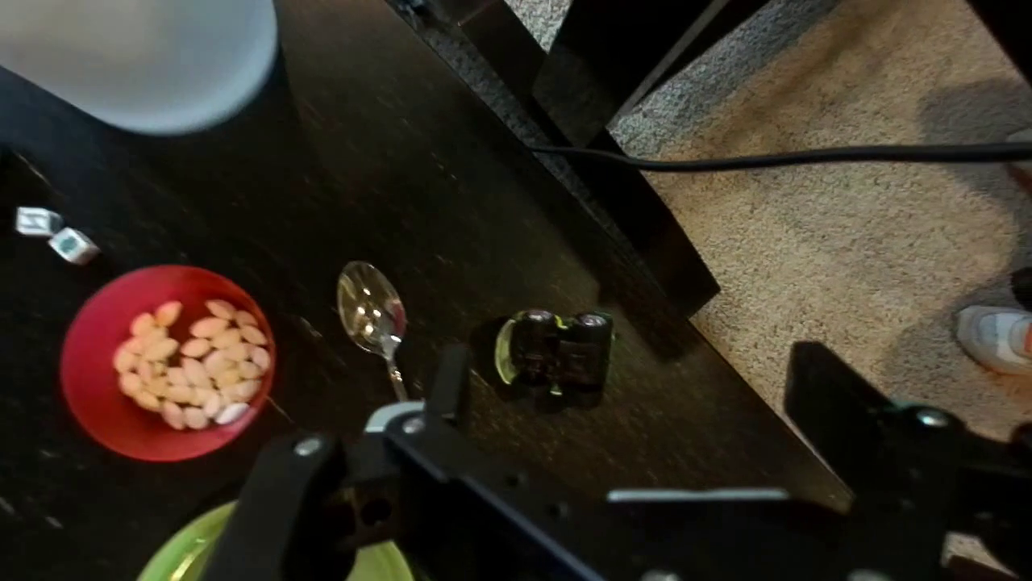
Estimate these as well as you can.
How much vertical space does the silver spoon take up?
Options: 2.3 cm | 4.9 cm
2.3 cm
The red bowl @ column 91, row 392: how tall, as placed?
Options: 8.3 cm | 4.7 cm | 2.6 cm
4.7 cm
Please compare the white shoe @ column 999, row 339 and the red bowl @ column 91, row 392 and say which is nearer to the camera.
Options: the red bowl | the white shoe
the red bowl
